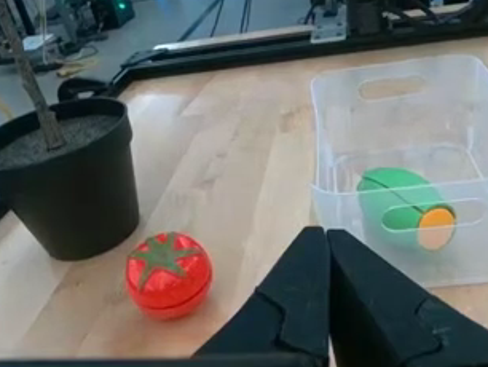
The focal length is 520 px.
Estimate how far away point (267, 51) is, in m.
0.748
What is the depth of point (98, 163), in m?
0.375
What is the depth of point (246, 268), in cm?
37.0
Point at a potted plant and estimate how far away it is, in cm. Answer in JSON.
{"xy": [50, 160], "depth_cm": 35.0}
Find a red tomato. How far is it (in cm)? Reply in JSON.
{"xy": [168, 262], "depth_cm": 32.3}
